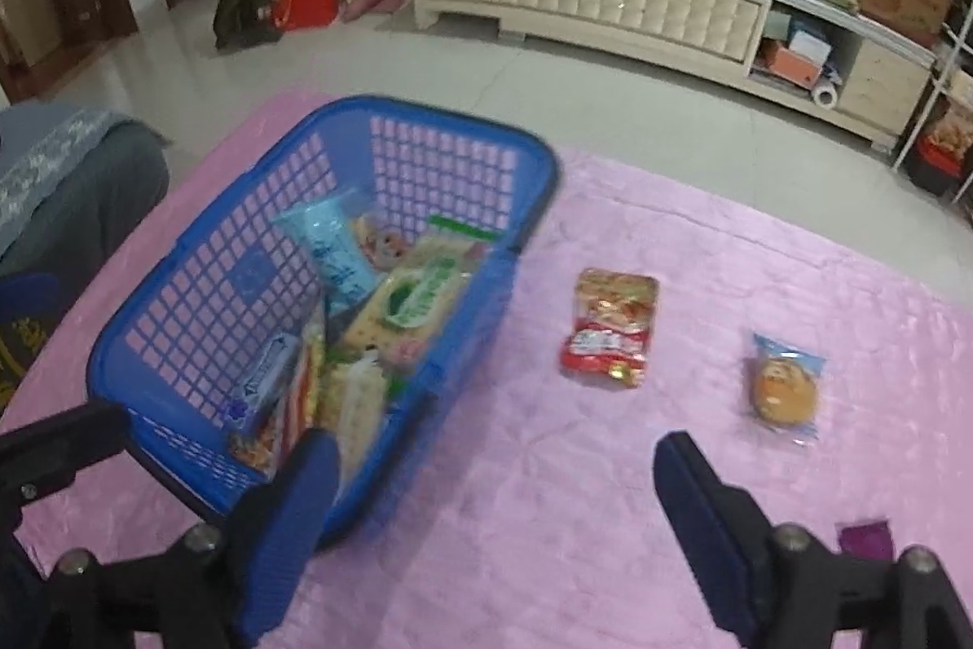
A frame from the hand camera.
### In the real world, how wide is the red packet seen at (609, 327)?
6 cm

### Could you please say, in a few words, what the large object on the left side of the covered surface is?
A blue plastic basket

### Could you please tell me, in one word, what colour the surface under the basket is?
Pink

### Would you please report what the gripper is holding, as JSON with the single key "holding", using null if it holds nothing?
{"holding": null}

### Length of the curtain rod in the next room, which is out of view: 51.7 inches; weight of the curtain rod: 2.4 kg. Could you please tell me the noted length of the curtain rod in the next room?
The curtain rod is noted as 51.7 inches long.

